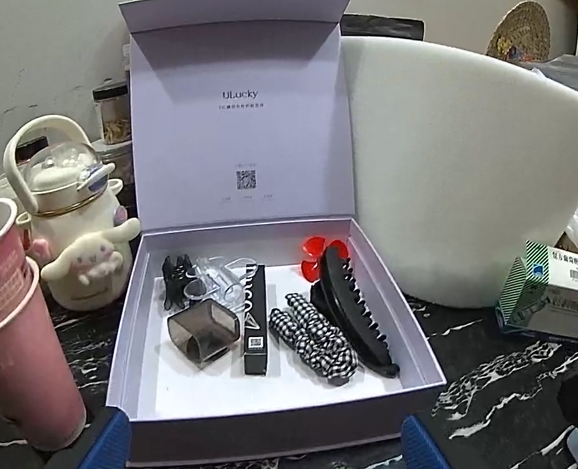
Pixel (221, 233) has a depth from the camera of 39.2 cm.
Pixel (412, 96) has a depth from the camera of 32.4 cm.
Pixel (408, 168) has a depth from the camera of 35.0 cm.
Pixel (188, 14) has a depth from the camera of 34.5 cm.
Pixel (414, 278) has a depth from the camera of 37.4 cm.
